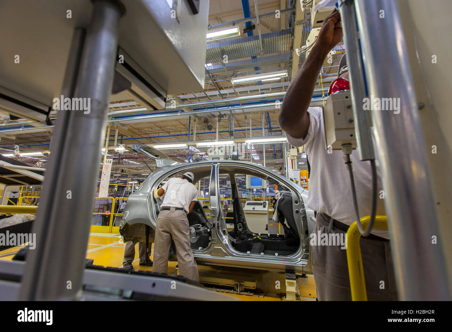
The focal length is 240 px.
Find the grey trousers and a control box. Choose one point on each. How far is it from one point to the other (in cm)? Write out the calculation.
Grey trousers: pixel (339, 267), depth ≈ 119.6 cm
Control box: pixel (339, 120), depth ≈ 76.8 cm
Difference across the image ≈ 69.0 cm
Depth difference = 119.6 - 76.8 = 42.8 cm
Total distance = sqrt(difference across the image^2 + depth difference^2) = sqrt(69.0^2 + 42.8^2) = 81.2 cm
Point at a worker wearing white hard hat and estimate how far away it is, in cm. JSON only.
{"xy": [176, 225], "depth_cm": 287.4}
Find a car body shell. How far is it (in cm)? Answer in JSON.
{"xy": [218, 236], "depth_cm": 291.3}
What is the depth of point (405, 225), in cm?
49.9
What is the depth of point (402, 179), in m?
0.507
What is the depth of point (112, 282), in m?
0.719
